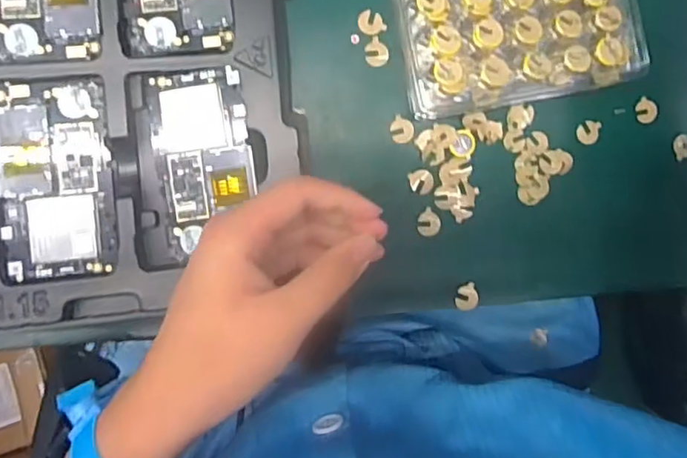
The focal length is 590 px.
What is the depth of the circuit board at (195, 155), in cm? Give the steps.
Edge pixels: (162, 74), (184, 264)
True size ≈ 12.8 cm
Size in the image = √((184 − 162)² + (264 − 74)²) = 191 px
Distance from the camera = focal length × true size / size in the image = 590 × 12.8 / 191 = 39.5 cm
